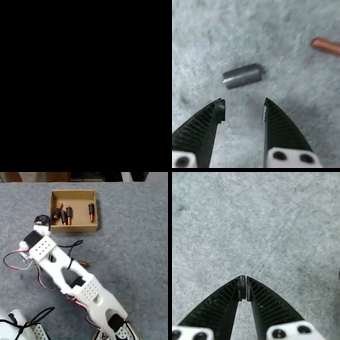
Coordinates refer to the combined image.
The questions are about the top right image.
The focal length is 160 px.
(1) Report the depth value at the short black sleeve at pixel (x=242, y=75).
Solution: Roughly 15.6 cm from the viewpoint.
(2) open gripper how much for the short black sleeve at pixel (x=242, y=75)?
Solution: Approximately 1.9 cm.
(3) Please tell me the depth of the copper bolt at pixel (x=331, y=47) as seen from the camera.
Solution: 13.8 cm from the camera.
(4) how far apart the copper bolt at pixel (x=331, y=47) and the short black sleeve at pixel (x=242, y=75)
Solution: Looks like 8.2 cm.
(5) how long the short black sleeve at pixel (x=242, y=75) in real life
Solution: I'd put the short black sleeve at pixel (x=242, y=75) at 4.4 cm.
